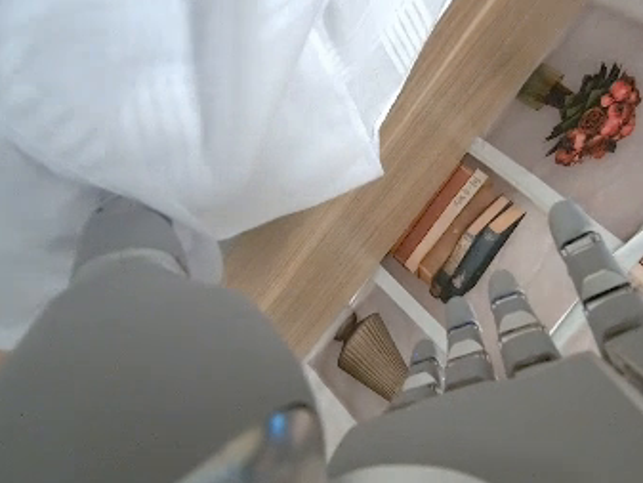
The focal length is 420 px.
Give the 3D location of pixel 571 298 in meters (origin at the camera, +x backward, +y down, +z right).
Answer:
(-0.383, 0.051, 0.243)

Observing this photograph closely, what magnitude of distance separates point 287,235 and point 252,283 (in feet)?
0.137

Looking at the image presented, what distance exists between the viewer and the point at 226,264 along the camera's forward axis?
0.280m

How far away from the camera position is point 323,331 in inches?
20.13

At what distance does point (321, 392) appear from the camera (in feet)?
1.689

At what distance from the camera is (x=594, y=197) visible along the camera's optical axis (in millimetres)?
385

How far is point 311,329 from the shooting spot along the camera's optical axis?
47.7 centimetres

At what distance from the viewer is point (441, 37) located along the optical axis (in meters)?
0.283

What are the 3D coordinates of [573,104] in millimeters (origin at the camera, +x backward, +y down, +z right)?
(-407, -125, 252)

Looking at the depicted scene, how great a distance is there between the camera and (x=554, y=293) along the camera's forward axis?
0.391 meters

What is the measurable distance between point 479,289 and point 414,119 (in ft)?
0.619

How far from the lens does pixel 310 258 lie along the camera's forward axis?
0.360m

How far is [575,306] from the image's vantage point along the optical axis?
381 millimetres

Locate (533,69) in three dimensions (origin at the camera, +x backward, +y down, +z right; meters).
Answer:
(-0.436, -0.165, 0.224)

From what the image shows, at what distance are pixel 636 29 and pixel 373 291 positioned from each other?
1.164ft

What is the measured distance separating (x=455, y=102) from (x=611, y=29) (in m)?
0.194
